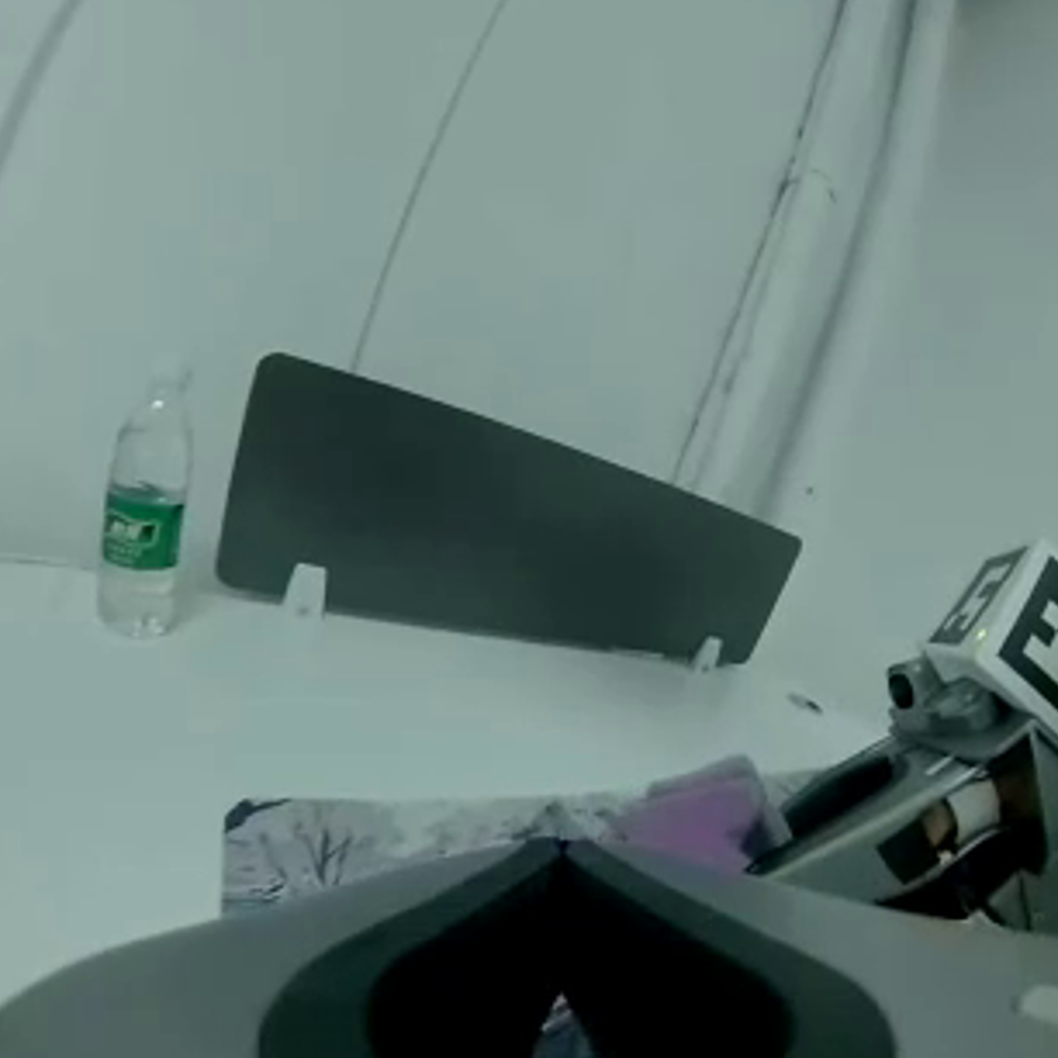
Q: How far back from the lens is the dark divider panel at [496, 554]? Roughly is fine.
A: Around 23 inches.
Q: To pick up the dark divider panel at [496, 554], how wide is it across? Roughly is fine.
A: Around 10 inches.
